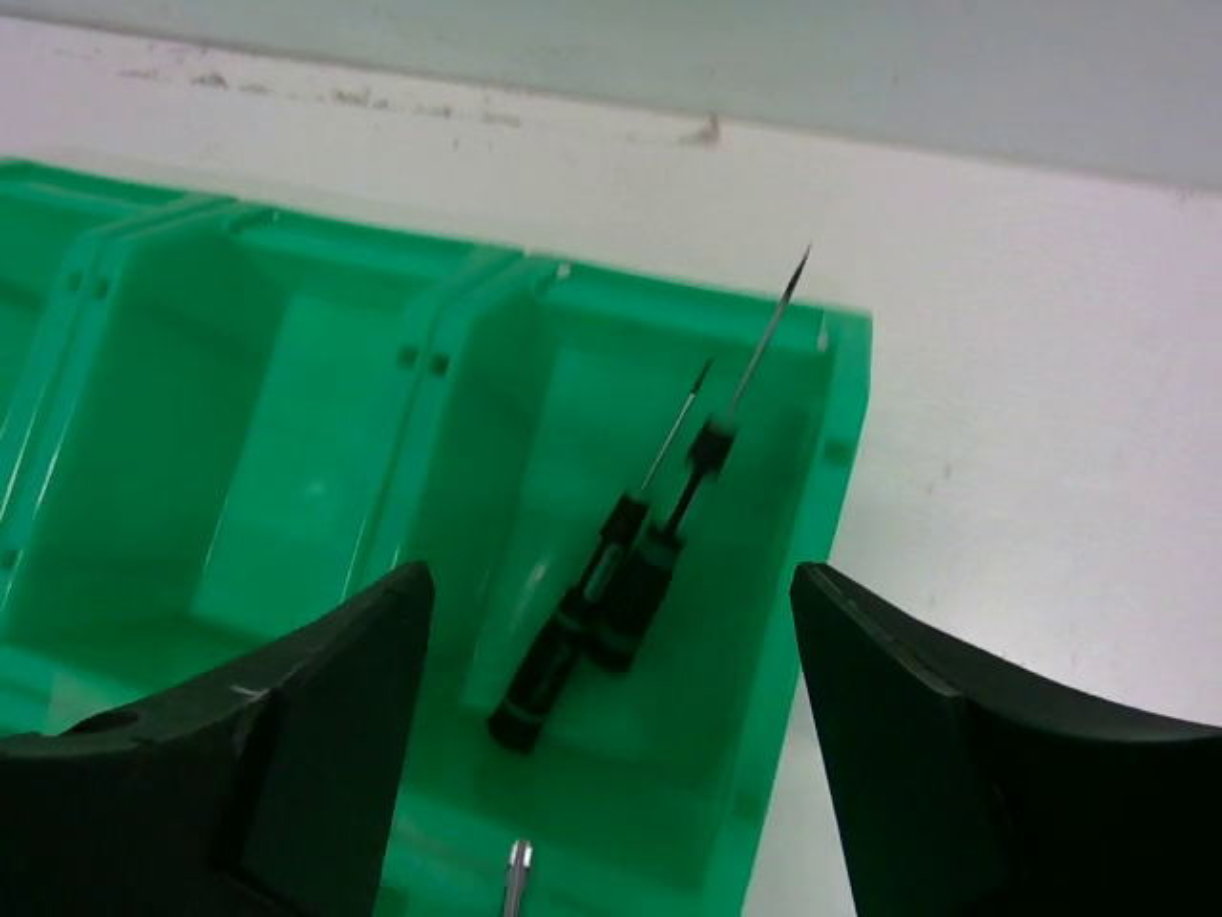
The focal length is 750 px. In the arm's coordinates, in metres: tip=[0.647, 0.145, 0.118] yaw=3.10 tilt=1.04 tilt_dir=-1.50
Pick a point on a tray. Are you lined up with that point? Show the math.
Tray: pixel (191, 440)
Spot straight below the gripper: (677, 593)
Offset right in the image ≈ -0.179 m
Offset up in the image ≈ 0.058 m
Image right, in the arm's axes = (cos(yaw), sin(yaw)) = (cos(3.10), sin(3.10)) = (-0.999, 0.042)
Image up, in the arm's axes = (-sin(yaw), cos(yaw)) = (-0.042, -0.999)
Move = offset right × image right + offset up × image up = -0.179 × (-0.999, 0.042) + 0.058 × (-0.042, -0.999) = (0.176, -0.065) m
New position = tip + move = (0.647, 0.145) + (0.176, -0.065) = (0.823, 0.080) m
Distance to move = √(0.176² + (-0.065)²) = 0.188 m
Lined up (within 0.02 m)? 0.188 ≥ 0.02, so no
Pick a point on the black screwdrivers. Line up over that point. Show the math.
Black screwdrivers: pixel (569, 621)
Spot straight below the gripper: (677, 593)
Offset right in the image ≈ -0.035 m
Offset up in the image ≈ -0.009 m
Image right, in the arm's axes = (cos(yaw), sin(yaw)) = (cos(3.10), sin(3.10)) = (-0.999, 0.042)
Image up, in the arm's axes = (-sin(yaw), cos(yaw)) = (-0.042, -0.999)
Move = offset right × image right + offset up × image up = -0.035 × (-0.999, 0.042) + (-0.009) × (-0.042, -0.999) = (0.035, 0.008) m
New position = tip + move = (0.647, 0.145) + (0.035, 0.008) = (0.682, 0.153) m
Distance to move = √(0.035² + 0.008²) = 0.036 m
Lined up before the move (within 0.02 m)? 0.036 ≥ 0.02, so no
